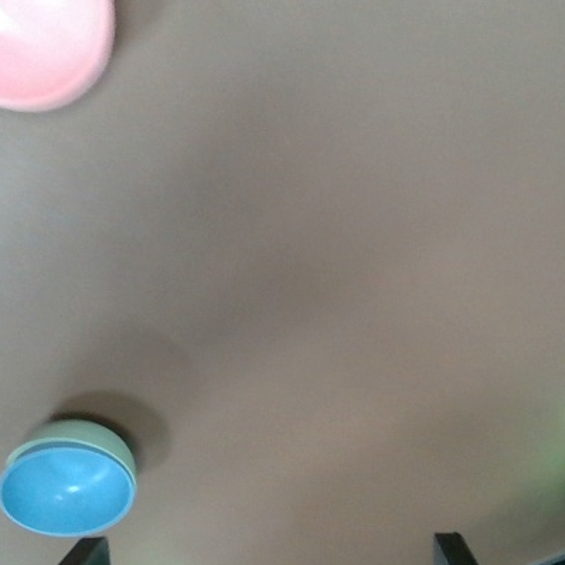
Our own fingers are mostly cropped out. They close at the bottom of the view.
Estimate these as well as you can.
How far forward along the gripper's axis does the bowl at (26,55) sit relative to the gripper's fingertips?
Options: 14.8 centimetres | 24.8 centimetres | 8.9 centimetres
24.8 centimetres
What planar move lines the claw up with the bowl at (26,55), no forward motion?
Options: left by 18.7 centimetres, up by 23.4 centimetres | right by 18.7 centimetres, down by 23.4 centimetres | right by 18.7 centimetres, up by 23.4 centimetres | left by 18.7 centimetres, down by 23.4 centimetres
left by 18.7 centimetres, up by 23.4 centimetres
